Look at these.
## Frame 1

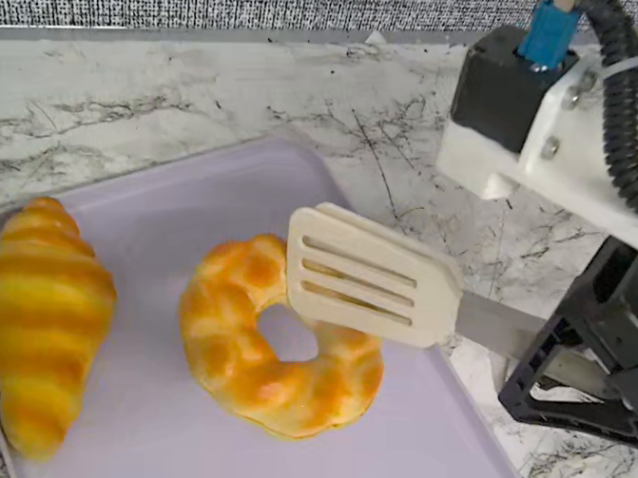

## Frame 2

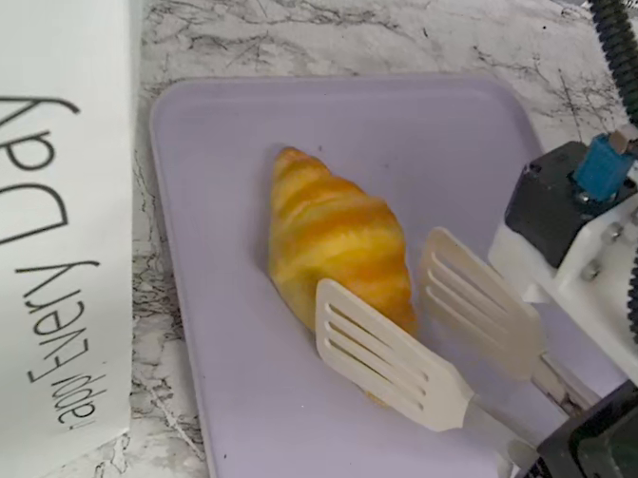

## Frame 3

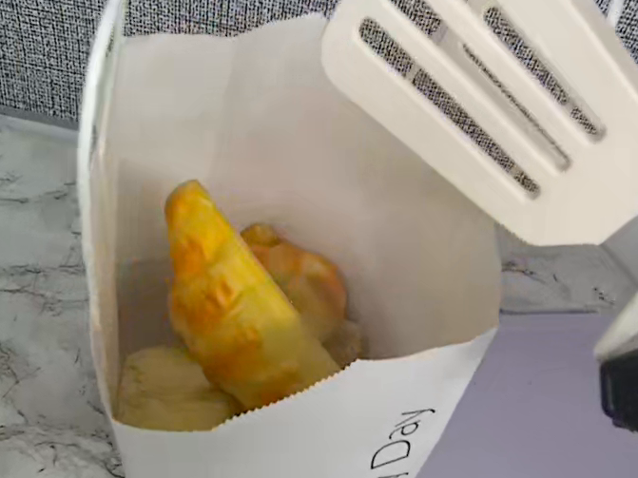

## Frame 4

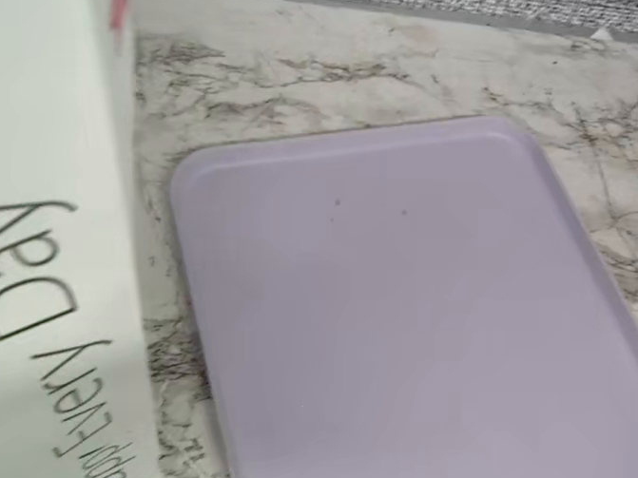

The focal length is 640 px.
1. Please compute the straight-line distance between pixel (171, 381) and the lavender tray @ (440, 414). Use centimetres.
15.2 centimetres
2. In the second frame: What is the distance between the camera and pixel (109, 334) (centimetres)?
20.0 centimetres
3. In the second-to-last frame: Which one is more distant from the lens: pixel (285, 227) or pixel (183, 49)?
pixel (285, 227)
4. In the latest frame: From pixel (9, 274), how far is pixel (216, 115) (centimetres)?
32.8 centimetres
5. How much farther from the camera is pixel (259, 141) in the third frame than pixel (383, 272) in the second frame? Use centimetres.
5.5 centimetres
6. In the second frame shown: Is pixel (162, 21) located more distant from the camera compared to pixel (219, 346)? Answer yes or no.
yes
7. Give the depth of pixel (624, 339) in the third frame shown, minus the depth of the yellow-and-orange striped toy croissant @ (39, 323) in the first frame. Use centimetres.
-13.9 centimetres
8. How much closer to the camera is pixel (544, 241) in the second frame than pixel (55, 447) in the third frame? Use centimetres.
21.0 centimetres
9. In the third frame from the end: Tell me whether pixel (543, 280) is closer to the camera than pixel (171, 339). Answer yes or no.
yes
